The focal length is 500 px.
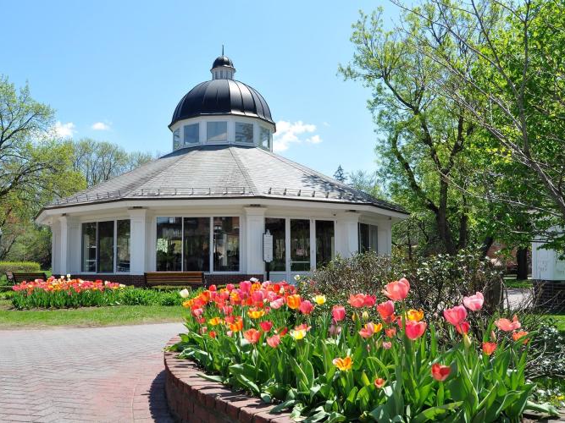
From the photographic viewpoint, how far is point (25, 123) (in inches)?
1368

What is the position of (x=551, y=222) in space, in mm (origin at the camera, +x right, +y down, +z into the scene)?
(4455, 175, 8374)

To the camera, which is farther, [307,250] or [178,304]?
[307,250]

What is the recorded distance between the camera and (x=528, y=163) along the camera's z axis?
435 cm

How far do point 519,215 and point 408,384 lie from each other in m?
6.17

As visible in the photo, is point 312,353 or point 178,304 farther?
point 178,304

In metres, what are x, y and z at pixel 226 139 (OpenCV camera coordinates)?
(-2.84, -3.67, 25.48)

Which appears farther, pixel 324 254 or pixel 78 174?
pixel 78 174

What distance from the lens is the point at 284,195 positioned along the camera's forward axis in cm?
1891

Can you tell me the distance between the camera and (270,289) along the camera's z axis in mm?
5952

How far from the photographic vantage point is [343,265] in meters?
7.41

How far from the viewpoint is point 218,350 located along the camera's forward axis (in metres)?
4.35

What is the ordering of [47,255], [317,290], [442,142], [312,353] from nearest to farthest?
[312,353] < [317,290] < [442,142] < [47,255]

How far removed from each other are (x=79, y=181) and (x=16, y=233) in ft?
62.0

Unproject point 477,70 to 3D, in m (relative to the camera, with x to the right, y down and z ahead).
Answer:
(4.11, -2.97, 10.65)

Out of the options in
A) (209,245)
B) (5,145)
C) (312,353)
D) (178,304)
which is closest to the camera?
(312,353)

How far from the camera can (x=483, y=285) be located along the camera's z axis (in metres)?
5.32

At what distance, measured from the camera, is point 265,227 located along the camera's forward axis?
19275 millimetres

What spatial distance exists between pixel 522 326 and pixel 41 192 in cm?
3483

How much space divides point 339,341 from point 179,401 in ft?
4.92

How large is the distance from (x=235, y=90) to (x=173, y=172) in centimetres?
730

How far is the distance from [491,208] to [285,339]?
6179 millimetres

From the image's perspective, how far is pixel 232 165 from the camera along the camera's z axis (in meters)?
21.6
